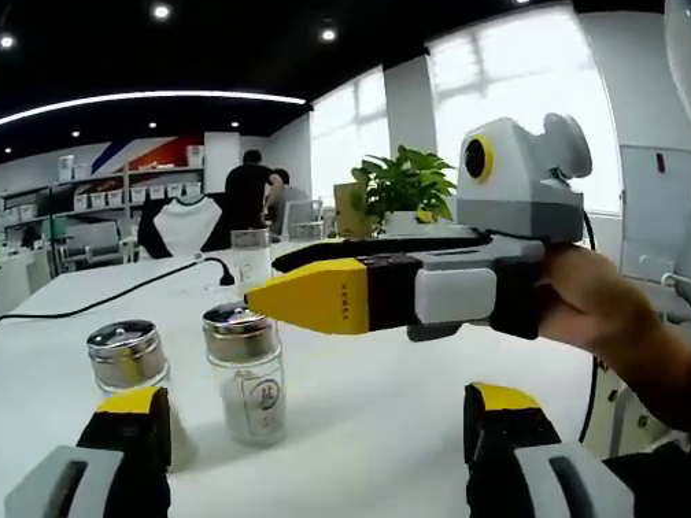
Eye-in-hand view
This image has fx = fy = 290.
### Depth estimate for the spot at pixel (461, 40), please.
204.2 centimeters

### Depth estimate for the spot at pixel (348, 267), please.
10.2 centimeters

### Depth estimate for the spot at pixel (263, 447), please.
15.1 centimeters

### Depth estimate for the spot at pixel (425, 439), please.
15.8 centimeters

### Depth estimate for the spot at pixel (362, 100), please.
328.7 centimeters

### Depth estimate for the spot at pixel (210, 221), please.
113.6 centimeters

